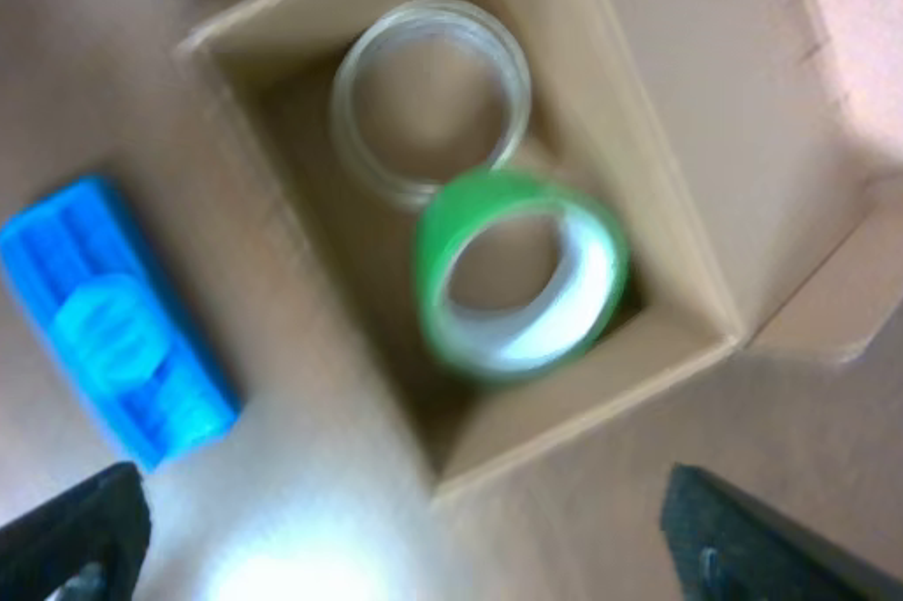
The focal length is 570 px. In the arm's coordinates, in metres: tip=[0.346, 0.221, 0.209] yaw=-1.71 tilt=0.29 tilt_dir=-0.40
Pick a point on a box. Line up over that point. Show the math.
Box: at (751, 101)
Where the gripper would land: (383, 289)
Gap right in the picture ≈ 0.151 m
Gap up in the picture ≈ 0.090 m
Picture right, in the arm's axes = (cos(yaw), sin(yaw)) = (cos(-1.71), sin(-1.71)) = (-0.139, -0.990)
Picture up, in the arm's axes = (-sin(yaw), cos(yaw)) = (0.990, -0.139)
Move = gap right × picture right + gap up × picture up = 0.151 × (-0.139, -0.990) + 0.090 × (0.990, -0.139) = (0.068, -0.162) m
New position = tip + move = (0.346, 0.221) + (0.068, -0.162) = (0.414, 0.059) m
Length of the move = √(0.068² + (-0.162)²) = 0.176 m
Lined up before the move (within 0.02 m)? 0.176 ≥ 0.02, so no
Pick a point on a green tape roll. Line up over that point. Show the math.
Green tape roll: at (499, 345)
Where the gripper would land: (383, 289)
Gap right in the picture ≈ 0.056 m
Gap up in the picture ≈ -0.022 m
Picture right, in the arm's axes = (cos(yaw), sin(yaw)) = (cos(-1.71), sin(-1.71)) = (-0.139, -0.990)
Picture up, in the arm's axes = (-sin(yaw), cos(yaw)) = (0.990, -0.139)
Move = gap right × picture right + gap up × picture up = 0.056 × (-0.139, -0.990) + (-0.022) × (0.990, -0.139) = (-0.030, -0.052) m
New position = tip + move = (0.346, 0.221) + (-0.030, -0.052) = (0.316, 0.169) m
Length of the move = √((-0.030)² + (-0.052)²) = 0.060 m
Lined up before the move (within 0.02 m)? 0.060 ≥ 0.02, so no
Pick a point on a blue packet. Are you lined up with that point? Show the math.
Blue packet: at (86, 282)
Where the gripper would land: (383, 289)
Gap right in the picture ≈ -0.146 m
Gap up in the picture ≈ 0.007 m
Picture right, in the arm's axes = (cos(yaw), sin(yaw)) = (cos(-1.71), sin(-1.71)) = (-0.139, -0.990)
Picture up, in the arm's axes = (-sin(yaw), cos(yaw)) = (0.990, -0.139)
Move = gap right × picture right + gap up × picture up = -0.146 × (-0.139, -0.990) + 0.007 × (0.990, -0.139) = (0.027, 0.144) m
New position = tip + move = (0.346, 0.221) + (0.027, 0.144) = (0.373, 0.365) m
Length of the move = √(0.027² + 0.144²) = 0.147 m
Lined up (within 0.02 m)? 0.147 ≥ 0.02, so no
